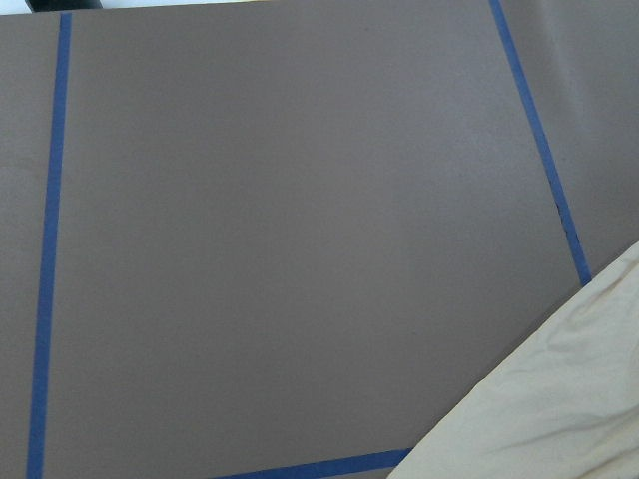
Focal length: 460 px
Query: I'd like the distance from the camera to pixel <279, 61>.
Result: Around 0.406 m.
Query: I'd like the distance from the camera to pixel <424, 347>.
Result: Around 0.332 m.
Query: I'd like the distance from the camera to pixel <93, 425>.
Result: Around 0.299 m.
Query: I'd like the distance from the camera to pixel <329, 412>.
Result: Around 0.312 m.
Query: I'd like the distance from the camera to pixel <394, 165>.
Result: Around 0.380 m.
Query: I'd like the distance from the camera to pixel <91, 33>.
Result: Around 0.401 m.
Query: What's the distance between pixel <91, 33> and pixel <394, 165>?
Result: About 0.286 m.
